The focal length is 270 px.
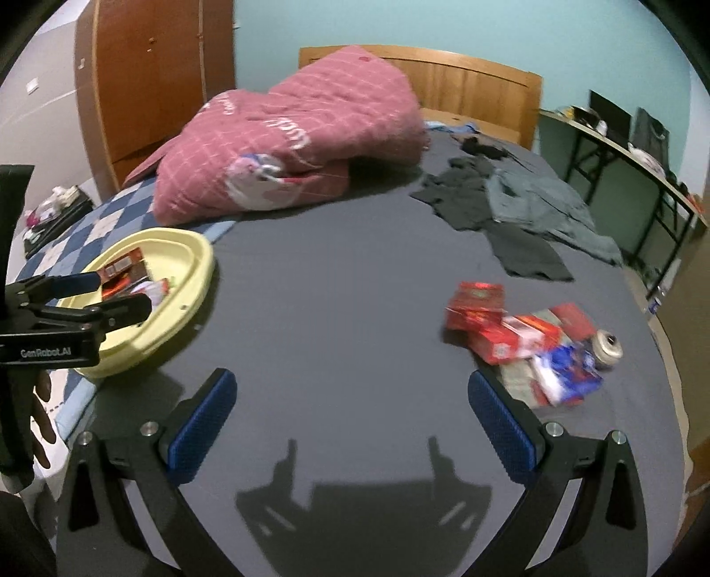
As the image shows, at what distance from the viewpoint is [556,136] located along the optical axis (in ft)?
3.489

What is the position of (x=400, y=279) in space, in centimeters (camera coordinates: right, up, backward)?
(6.1, 1.7, -34.2)

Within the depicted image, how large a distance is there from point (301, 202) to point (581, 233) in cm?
59.7

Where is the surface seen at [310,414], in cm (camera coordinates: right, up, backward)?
(-3.5, -10.4, -21.6)

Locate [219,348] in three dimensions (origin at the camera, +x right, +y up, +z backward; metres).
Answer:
(-0.141, -0.059, -0.264)

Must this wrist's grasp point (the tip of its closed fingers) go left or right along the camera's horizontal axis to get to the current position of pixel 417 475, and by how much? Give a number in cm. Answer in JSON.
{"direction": "right", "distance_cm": 5.1}

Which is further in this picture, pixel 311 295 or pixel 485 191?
pixel 485 191

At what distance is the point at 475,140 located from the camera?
2.890 feet

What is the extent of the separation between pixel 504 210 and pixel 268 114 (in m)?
0.536

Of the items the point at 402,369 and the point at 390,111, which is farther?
the point at 390,111

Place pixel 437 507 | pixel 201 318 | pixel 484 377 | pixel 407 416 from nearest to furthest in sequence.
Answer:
pixel 484 377, pixel 437 507, pixel 407 416, pixel 201 318

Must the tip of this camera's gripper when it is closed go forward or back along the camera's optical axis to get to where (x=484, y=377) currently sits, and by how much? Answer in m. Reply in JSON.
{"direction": "back", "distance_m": 0.033}

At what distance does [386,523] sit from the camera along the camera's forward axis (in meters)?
0.147

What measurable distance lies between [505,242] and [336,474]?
40.9 cm

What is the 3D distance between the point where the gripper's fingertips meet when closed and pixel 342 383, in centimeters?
11.9

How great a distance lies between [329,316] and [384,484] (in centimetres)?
18.3

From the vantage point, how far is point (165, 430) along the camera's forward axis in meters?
0.059

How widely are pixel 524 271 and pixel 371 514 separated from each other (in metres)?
0.366

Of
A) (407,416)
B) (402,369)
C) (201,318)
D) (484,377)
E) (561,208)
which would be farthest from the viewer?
(561,208)

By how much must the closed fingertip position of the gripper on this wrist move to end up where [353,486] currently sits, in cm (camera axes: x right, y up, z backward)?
(0.1, -11.0, -4.1)

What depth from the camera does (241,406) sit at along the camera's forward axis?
21.8 centimetres

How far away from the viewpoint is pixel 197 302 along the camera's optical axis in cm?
27.1

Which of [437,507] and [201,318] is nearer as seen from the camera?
[437,507]

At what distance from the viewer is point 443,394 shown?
8.92 inches

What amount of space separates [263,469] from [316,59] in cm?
194.1

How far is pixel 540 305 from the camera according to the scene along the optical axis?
30.2 cm

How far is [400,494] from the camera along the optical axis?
0.164m
